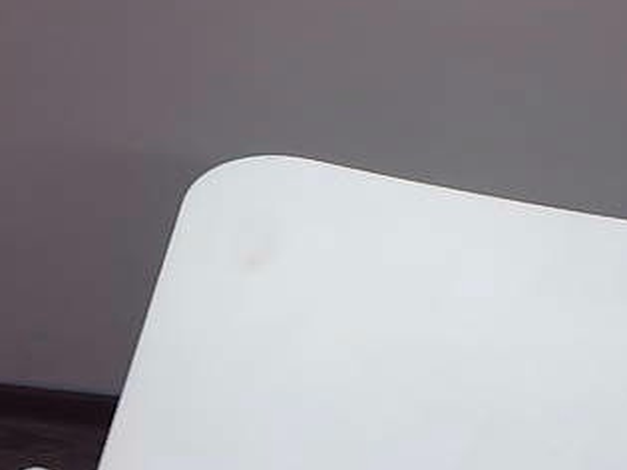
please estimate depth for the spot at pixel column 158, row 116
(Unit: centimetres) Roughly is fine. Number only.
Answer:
88
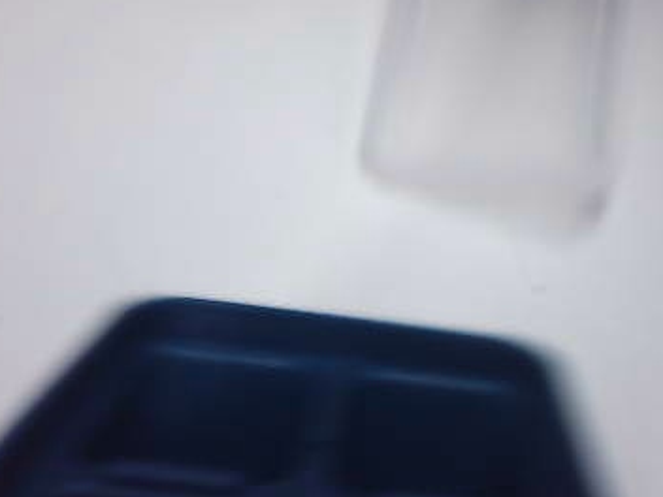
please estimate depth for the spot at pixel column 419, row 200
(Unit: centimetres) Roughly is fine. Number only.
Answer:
21
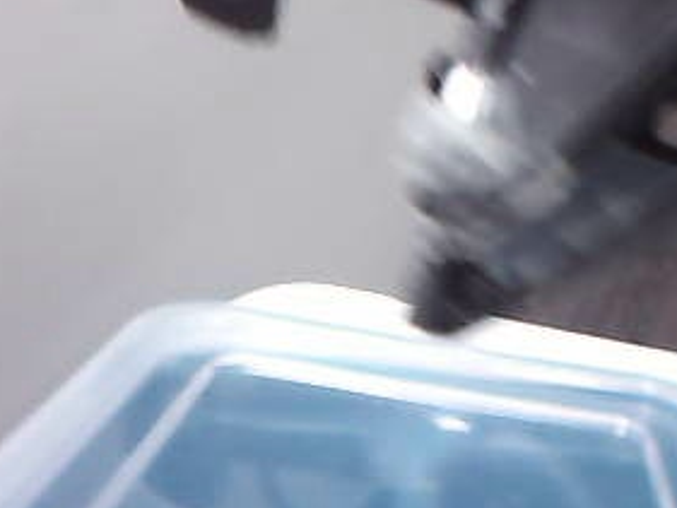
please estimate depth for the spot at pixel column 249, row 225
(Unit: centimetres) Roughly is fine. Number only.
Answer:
119
